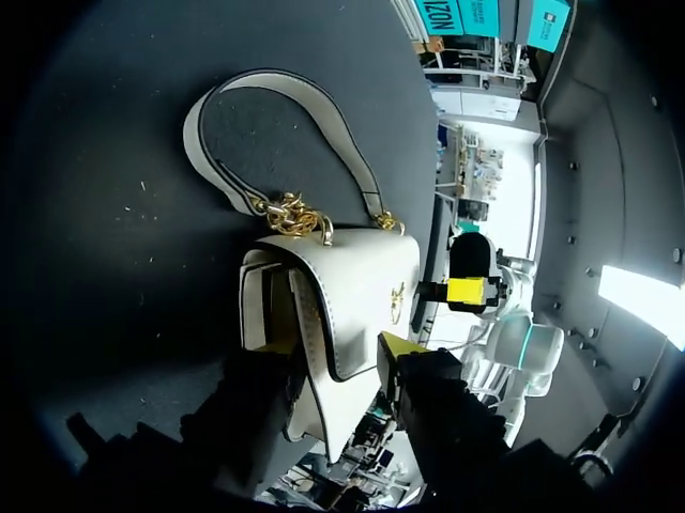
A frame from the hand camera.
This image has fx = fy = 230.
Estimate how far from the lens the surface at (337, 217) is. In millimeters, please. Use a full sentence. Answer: The distance from the camera to the surface at (337, 217) is 177 millimeters.
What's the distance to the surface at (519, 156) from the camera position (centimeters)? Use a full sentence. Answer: Measured from the camera, the surface at (519, 156) is 348.2 centimeters away.
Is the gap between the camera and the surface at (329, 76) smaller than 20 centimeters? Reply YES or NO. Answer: YES
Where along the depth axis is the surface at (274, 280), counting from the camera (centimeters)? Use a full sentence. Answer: Looking through the camera, the surface at (274, 280) is about 10.8 centimeters away.
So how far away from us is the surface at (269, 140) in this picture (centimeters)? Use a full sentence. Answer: The surface at (269, 140) lies at roughly 10.3 centimeters from the camera.
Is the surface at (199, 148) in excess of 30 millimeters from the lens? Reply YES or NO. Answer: YES
